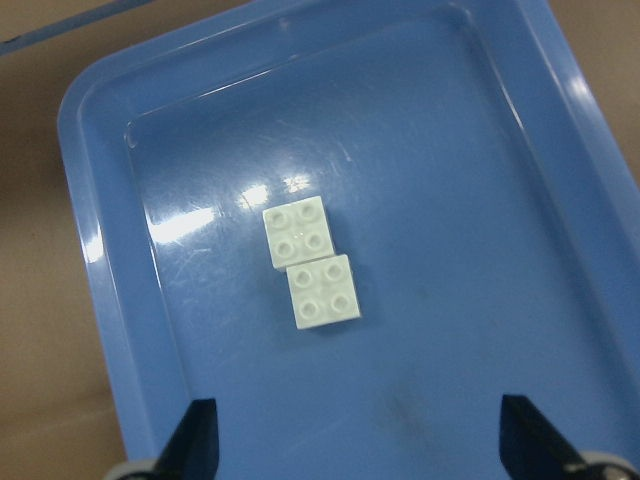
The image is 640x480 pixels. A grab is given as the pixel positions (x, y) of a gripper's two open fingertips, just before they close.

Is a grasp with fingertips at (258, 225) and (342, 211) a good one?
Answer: Yes

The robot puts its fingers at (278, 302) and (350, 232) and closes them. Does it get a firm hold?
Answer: Yes

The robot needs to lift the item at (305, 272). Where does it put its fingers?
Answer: [[259, 278], [369, 251]]

